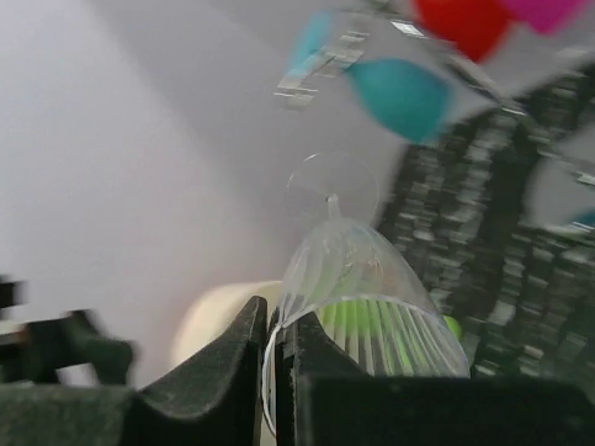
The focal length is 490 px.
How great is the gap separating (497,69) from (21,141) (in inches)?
29.01

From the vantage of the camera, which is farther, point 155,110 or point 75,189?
point 155,110

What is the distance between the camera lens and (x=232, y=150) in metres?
0.878

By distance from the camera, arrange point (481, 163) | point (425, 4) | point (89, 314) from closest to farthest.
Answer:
point (89, 314) < point (425, 4) < point (481, 163)

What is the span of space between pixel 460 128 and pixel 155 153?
1.685 feet

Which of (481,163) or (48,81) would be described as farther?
(48,81)

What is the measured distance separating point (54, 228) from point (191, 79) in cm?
34.0

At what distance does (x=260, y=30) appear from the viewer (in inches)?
36.08

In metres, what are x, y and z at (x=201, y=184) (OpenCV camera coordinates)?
(-0.167, -0.067, 0.849)

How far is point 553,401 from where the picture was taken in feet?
0.108

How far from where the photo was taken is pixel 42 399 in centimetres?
3.2

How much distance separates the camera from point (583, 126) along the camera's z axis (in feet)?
1.894

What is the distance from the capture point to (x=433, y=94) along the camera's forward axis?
0.525 m

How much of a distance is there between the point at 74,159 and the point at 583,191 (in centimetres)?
70.8

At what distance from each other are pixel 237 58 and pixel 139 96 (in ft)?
0.633

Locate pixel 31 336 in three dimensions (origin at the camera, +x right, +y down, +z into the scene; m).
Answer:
(-0.226, 0.097, 0.405)

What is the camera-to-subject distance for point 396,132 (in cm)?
55.5

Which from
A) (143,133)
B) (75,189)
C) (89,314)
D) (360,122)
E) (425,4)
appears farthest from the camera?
(360,122)

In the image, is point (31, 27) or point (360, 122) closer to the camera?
point (31, 27)

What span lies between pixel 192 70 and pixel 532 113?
0.556m

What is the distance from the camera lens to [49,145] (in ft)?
2.495

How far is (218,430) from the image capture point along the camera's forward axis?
51 mm

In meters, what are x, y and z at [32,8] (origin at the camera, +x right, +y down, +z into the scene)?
(-0.414, -0.335, 0.773)
